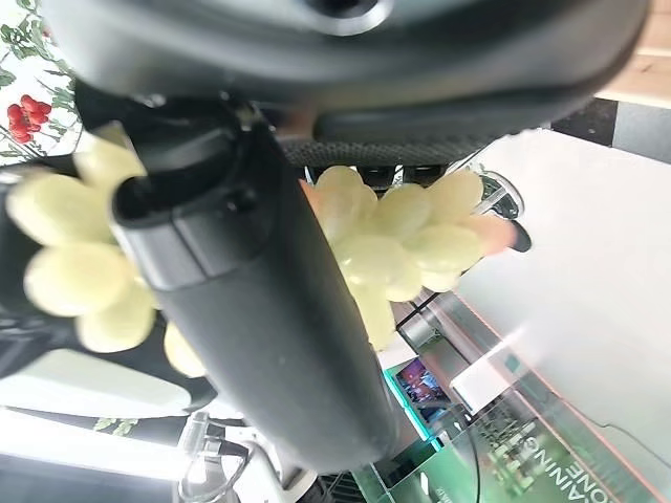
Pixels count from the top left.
Please report the distance between the lens and pixel (x=272, y=306). [mm]
63

Let me know the depth of pixel (x=242, y=369). [mm]
68

What's the z-distance of pixel (x=90, y=342) from the camera? [mm]
103

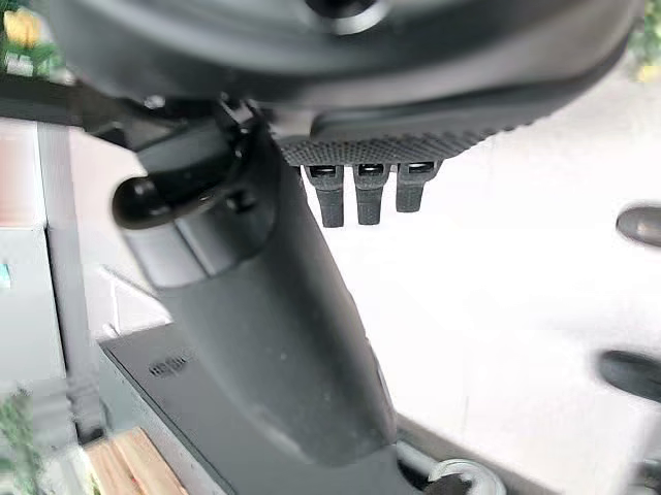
Please report the distance between the lens and pixel (x=591, y=469). [mm]
558

Let me know the depth of pixel (x=423, y=323). [mm]
744

What's the z-distance of pixel (x=427, y=322) from the camera? [mm]
738

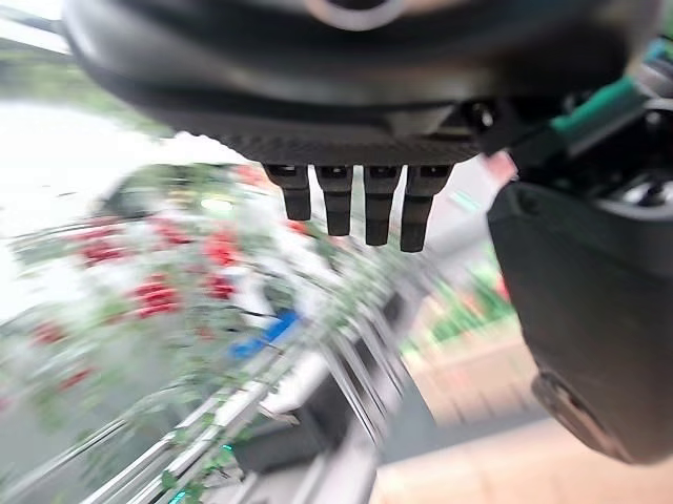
Please report the distance between the lens and pixel (x=524, y=270). [mm]
68

Let me know the depth of pixel (x=652, y=194). [mm]
52

What's the z-distance of pixel (x=634, y=309) from the camera? [mm]
56

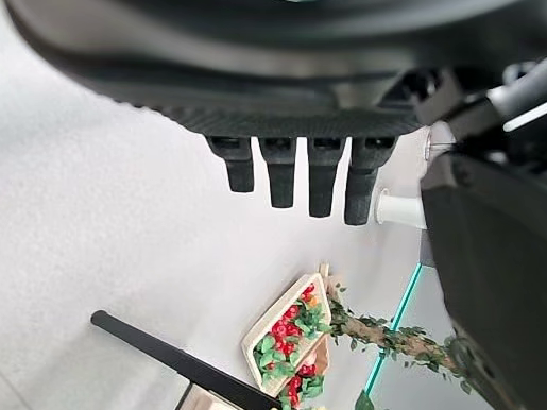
Please report the distance between the lens and pixel (x=326, y=48). [mm]
50

Let me know the depth of pixel (x=253, y=345). [mm]
1106

What's the z-distance of pixel (x=393, y=96) from the camera? [mm]
61

